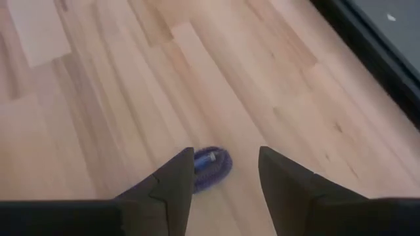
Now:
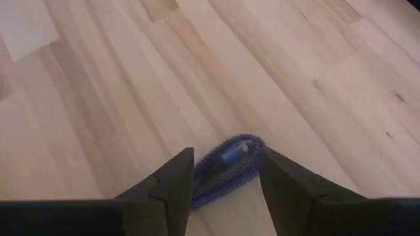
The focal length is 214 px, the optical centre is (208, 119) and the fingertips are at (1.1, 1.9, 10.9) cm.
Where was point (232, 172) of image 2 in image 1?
[201, 176]
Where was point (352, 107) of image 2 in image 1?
[302, 132]
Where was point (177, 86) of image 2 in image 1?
[165, 103]
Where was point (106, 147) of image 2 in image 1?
[102, 150]
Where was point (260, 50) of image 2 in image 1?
[234, 78]
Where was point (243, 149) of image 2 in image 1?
[211, 158]
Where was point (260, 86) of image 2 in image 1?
[231, 108]
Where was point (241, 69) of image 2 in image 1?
[218, 93]
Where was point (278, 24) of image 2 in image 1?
[251, 59]
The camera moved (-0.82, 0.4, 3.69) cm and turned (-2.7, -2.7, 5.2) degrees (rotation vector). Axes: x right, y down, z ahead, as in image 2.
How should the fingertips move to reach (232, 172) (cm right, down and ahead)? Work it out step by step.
Match in image 1: (201, 176)
Lens distortion: small
With the camera's turn undone = (201, 176) rotated by (2.7, 2.7, -5.2) degrees = (216, 165)
Parallax in x = 216 - 232 = -16 px
Pixels from centre = 216 - 208 = 8 px
Depth = (focal length * move right - pixels from centre * move ahead) / parallax = (214 * (-0.82) - 8 * 3.69) / (-16) = (-175.48 - 29.52) / (-16) = -205 / (-16) = 12.8 cm
Right of the camera = (x - centre x) * depth / focal length = (232 - 208) * 12.8 / 214 = 1.4 cm
Down from the camera = (y - centre y) * depth / focal length = (172 - 119) * 12.8 / 214 = 3.2 cm
From the fingertips = (right, down, depth) - fingertips = (1.4, 3.2, 12.8) - (1.1, 1.9, 10.9) = (0.3, 1.3, 1.9) cm
Would the fingertips close on that exact spot? no
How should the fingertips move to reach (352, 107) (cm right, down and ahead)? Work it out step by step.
Match in image 1: (302, 132)
Lens distortion: small
With the camera's turn undone = (302, 132) rotated by (2.7, 2.7, -5.2) degrees = (315, 113)
Parallax in x = 315 - 352 = -37 px
Pixels from centre = 315 - 208 = 107 px
Depth = (focal length * move right - pixels from centre * move ahead) / parallax = (214 * (-0.82) - 107 * 3.69) / (-37) = (-175.48 - 394.83) / (-37) = -570.31 / (-37) = 15.4 cm
Right of the camera = (x - centre x) * depth / focal length = (352 - 208) * 15.4 / 214 = 10.4 cm
Down from the camera = (y - centre y) * depth / focal length = (107 - 119) * 15.4 / 214 = -0.9 cm
From the fingertips = (right, down, depth) - fingertips = (10.4, -0.9, 15.4) - (1.1, 1.9, 10.9) = (9.3, -2.8, 4.5) cm
Would the fingertips close on that exact spot? no
